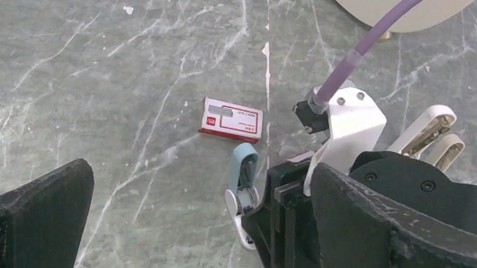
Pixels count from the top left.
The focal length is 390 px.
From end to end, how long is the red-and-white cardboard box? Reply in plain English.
It comes to about 6.8 cm.
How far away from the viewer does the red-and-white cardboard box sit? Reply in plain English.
Looks like 43.2 cm.
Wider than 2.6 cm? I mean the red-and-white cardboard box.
Yes.
